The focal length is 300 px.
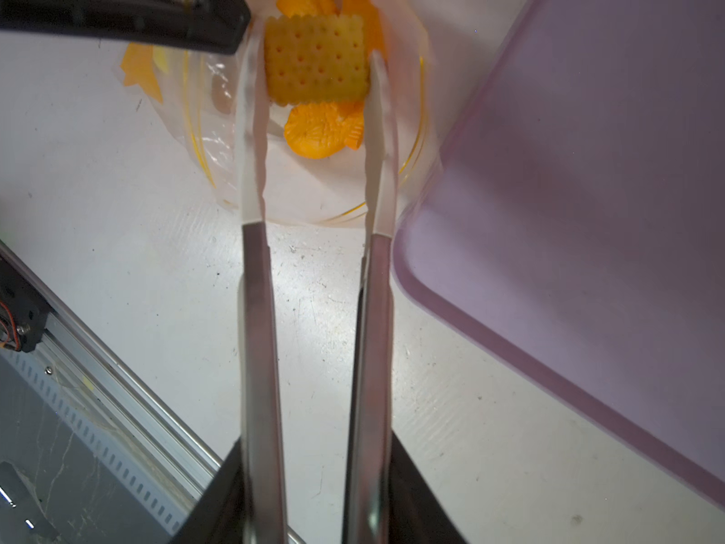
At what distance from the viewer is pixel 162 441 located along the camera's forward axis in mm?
280

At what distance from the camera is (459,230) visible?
194 mm

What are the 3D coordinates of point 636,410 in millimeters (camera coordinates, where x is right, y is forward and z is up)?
(154, 198, -74)

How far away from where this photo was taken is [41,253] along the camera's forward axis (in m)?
0.27

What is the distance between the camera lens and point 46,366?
0.29m

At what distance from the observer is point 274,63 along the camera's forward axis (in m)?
0.12

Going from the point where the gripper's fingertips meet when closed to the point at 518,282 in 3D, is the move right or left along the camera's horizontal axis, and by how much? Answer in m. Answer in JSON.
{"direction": "right", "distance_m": 0.103}

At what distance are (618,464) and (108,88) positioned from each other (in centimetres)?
43.1

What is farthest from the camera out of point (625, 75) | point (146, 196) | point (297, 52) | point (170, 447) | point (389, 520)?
point (170, 447)

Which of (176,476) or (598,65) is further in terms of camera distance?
(176,476)

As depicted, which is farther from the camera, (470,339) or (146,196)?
(146,196)

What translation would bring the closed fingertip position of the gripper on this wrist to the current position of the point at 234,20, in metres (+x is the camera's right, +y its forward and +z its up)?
(-0.034, 0.009, 0.134)

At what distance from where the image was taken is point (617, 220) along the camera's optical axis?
0.589 feet

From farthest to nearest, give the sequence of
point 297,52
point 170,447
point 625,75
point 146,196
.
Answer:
point 170,447 > point 146,196 > point 625,75 > point 297,52

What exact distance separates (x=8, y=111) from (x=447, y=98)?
0.39 metres

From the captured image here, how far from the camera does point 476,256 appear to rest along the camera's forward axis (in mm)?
195

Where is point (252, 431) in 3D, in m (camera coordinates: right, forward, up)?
(-0.026, 0.069, -0.035)

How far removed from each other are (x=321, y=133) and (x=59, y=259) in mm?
294

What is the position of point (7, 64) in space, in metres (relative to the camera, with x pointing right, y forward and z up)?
(-0.318, 0.231, 0.174)

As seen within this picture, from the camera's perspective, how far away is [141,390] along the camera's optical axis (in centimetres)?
27.4

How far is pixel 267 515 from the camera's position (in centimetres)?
6.5

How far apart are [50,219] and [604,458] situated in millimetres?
474

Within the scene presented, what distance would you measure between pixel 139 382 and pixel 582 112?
0.39m

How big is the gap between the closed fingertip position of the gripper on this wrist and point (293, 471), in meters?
0.20

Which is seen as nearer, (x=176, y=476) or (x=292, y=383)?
(x=292, y=383)

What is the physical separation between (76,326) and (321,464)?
27.6 centimetres

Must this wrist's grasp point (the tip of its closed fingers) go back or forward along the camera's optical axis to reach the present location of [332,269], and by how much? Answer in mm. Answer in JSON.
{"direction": "forward", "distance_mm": 120}
